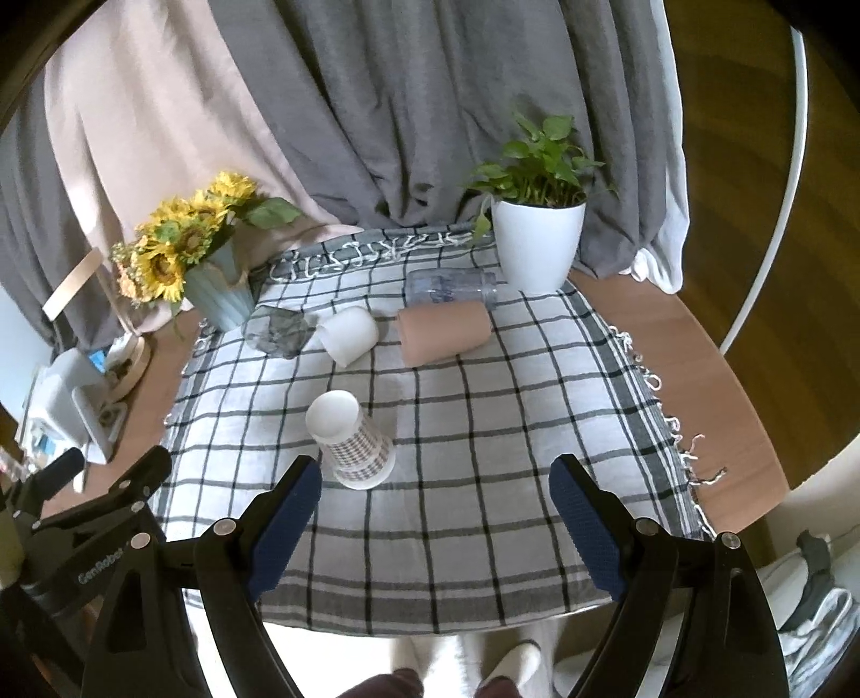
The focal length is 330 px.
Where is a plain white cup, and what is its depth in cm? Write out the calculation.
Position in the image: (349, 336)
Edge pixels: (335, 314), (363, 354)
Apparent span = √((363 − 335)² + (354 − 314)²) = 49 px
Actual span ≈ 6.4 cm
Depth = focal length × actual span ÷ apparent span = 330 × 6.4 ÷ 49 = 43.1 cm
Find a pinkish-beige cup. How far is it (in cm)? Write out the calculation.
Position in the image: (444, 331)
Edge pixels: (400, 338), (490, 320)
Apparent span = √((490 − 400)² + (338 − 320)²) = 92 px
Actual span ≈ 11.2 cm
Depth = focal length × actual span ÷ apparent span = 330 × 11.2 ÷ 92 = 40.2 cm
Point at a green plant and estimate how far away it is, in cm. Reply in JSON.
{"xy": [545, 168], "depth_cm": 35.3}
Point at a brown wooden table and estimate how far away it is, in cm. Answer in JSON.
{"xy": [700, 365], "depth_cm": 36.7}
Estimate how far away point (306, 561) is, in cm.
27.2
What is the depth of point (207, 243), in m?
0.353
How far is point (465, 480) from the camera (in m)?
0.317
